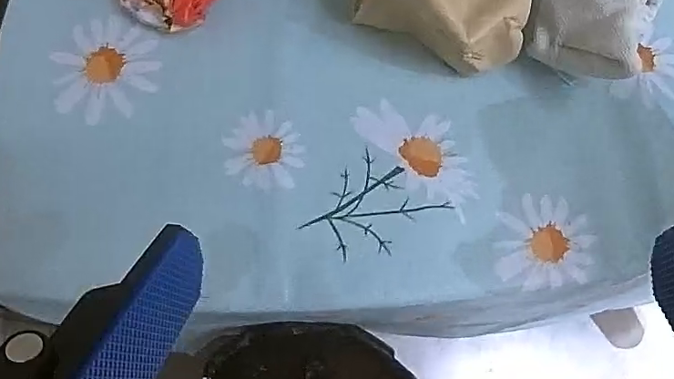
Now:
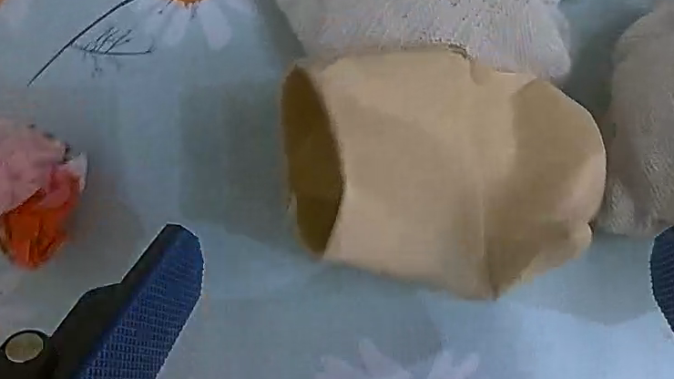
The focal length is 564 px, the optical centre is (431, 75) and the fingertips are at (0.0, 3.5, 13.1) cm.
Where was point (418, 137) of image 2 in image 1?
out of view
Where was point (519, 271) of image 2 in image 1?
[480, 56]
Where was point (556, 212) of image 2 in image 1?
[503, 13]
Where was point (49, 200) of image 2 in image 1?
out of view
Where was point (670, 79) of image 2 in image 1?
out of view
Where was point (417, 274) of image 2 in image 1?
[425, 38]
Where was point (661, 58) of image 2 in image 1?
out of view
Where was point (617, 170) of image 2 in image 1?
[539, 15]
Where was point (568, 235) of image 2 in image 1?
[509, 31]
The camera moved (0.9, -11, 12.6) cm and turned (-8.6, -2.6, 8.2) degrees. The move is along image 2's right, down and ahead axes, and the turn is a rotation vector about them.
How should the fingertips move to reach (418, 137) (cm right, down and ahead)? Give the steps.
Same point in image 1: out of view, so can't triangulate
Depth ≈ 12.3 cm
Right of the camera = (x − centre x) × depth ÷ focal length = (418 − 431) × 12.3 ÷ 564 = -0.3 cm
Down from the camera = (y − centre y) × depth ÷ focal length = (137 − 75) × 12.3 ÷ 564 = 1.4 cm
From the fingertips = (right, down, depth) − fingertips = (-0.3, 1.4, 12.3) − (0.0, 3.5, 13.1) = (-0.3, -2.1, -0.8) cm
Between the fingers? no
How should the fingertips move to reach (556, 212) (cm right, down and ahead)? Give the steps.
Same point in image 1: (503, 13)
Lens distortion: small
Without the rotation = (503, 13) rotated by (8.6, 2.6, -8.2) degrees = (516, -87)
Parallax in y = -87 − 212 = -299 px
Pixels from centre = -87 − 75 = -162 px
Depth = (focal length × move down − pixels from centre × move ahead) ÷ parallax = (564 × (-11) − (-162) × 12.6) ÷ (-299) = (-6204 − (-2041.2)) ÷ (-299) = -4162.8 ÷ (-299) = 13.9 cm
Right of the camera ≈ 3.2 cm
Down from the camera ≈ 3.5 cm
From the fingertips = (right, down, depth) − fingertips = (3.2, 3.5, 13.9) − (0.0, 3.5, 13.1) = (3.2, 0.0, 0.8) cm
Between the fingers? maybe
